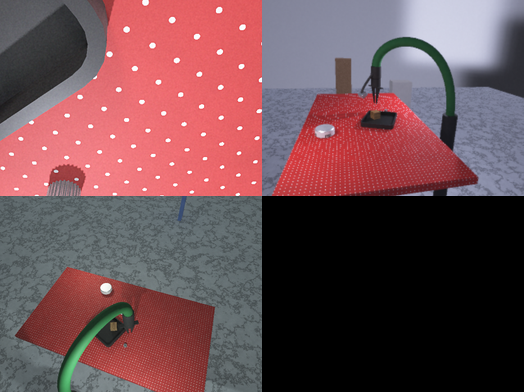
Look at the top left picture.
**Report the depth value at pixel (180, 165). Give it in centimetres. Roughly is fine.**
17 centimetres

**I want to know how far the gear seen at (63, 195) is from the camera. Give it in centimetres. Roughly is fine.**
17 centimetres

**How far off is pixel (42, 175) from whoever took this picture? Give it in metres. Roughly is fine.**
0.17 metres

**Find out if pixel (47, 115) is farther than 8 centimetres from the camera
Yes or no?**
yes

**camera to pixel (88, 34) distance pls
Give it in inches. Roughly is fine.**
4 inches

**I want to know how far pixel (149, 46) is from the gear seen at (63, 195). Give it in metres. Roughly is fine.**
0.10 metres

